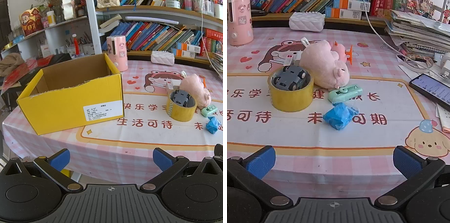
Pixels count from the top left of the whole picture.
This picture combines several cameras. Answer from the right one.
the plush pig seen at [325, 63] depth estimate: 12.8 inches
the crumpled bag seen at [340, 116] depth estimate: 10.8 inches
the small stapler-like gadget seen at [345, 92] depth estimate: 13.0 inches
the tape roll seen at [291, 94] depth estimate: 11.1 inches
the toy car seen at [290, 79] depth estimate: 12.0 inches
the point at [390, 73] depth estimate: 17.2 inches
